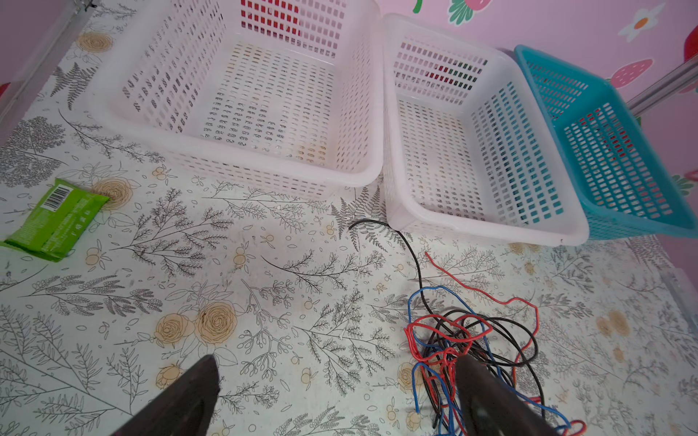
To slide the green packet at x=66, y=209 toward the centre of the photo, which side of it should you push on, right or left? left
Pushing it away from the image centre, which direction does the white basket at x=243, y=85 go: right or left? left
